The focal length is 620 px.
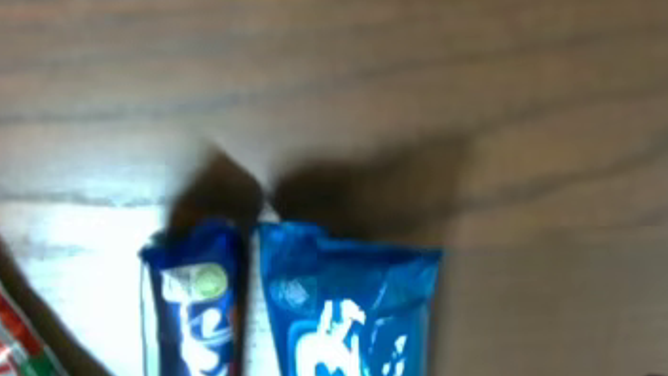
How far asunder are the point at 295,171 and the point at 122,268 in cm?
7.0

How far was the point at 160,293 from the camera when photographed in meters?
0.19

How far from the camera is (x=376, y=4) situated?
178 millimetres

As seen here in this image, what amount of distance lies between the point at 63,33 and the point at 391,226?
117 mm

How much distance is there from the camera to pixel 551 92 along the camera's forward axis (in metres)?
0.19

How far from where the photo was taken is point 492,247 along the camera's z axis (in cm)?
20.5

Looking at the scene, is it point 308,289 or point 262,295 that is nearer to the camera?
point 308,289

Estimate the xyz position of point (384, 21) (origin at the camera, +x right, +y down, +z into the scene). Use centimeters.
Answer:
(1.5, -4.8, 18.0)

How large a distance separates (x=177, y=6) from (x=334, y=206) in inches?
3.04

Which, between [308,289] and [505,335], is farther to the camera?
[505,335]

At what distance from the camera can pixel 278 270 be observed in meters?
0.19

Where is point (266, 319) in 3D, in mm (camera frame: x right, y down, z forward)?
(-24, 47, 217)

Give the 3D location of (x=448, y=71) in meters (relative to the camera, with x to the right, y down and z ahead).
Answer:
(0.034, -0.035, 0.185)

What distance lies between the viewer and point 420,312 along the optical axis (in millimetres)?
184

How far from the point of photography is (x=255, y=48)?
0.18m

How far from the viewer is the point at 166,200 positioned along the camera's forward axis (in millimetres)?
202

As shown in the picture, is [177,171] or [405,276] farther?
[177,171]

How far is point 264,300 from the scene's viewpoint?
194mm

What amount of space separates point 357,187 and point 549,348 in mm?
93

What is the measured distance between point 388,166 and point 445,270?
0.139 ft

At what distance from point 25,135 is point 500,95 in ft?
0.49
